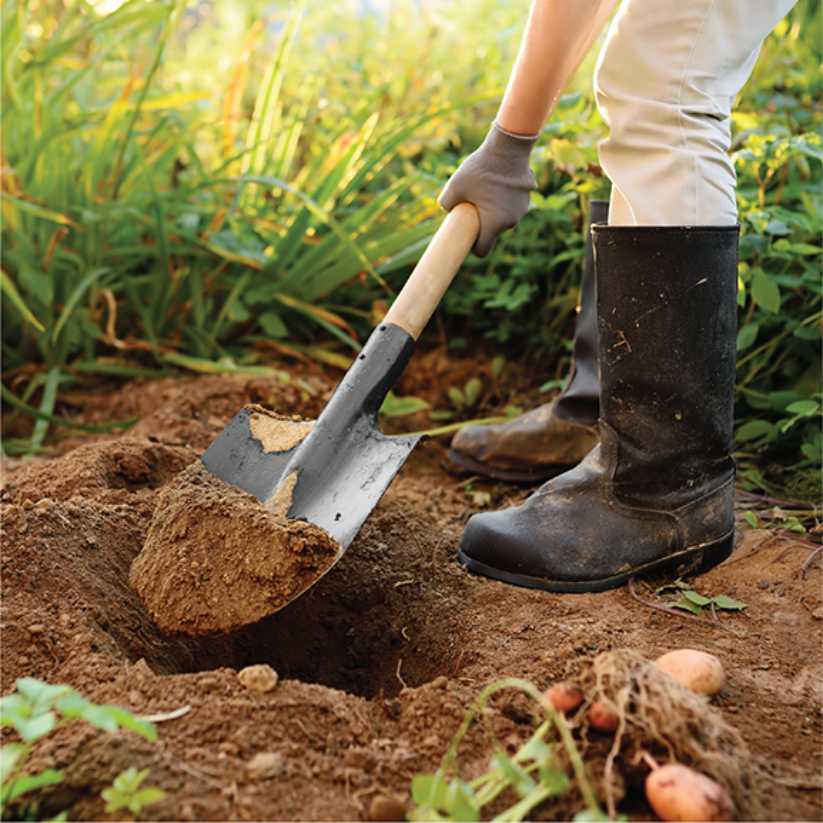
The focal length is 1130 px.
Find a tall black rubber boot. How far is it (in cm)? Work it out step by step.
Location: (639, 428)
Opposite edges: (582, 591), (711, 228)
Size in the image = √((711 - 582)² + (591 - 228)²) = 385 px
True size ≈ 39.7 cm
Depth = focal length · true size / size in the image = 1130 · 39.7 / 385 = 116.5 cm
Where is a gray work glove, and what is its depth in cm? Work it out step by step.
Location: (494, 184)
Opposite edges: (472, 253), (511, 133)
Size in the image = √((511 - 472)² + (253 - 133)²) = 126 px
True size ≈ 13.7 cm
Depth = focal length · true size / size in the image = 1130 · 13.7 / 126 = 122.9 cm
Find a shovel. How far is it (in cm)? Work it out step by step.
Location: (347, 425)
Opposite edges: (275, 511), (478, 217)
Size in the image = √((478 - 275)² + (511 - 217)²) = 357 px
True size ≈ 37.4 cm
Depth = focal length · true size / size in the image = 1130 · 37.4 / 357 = 118.4 cm
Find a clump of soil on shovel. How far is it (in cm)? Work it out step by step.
Location: (223, 558)
Opposite edges: (131, 566), (340, 549)
Size in the image = √((340 - 131)² + (566 - 549)²) = 210 px
True size ≈ 19.8 cm
Depth = focal length · true size / size in the image = 1130 · 19.8 / 210 = 106.5 cm
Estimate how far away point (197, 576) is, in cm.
106.7
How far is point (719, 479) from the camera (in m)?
1.182
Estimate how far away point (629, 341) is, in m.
1.141
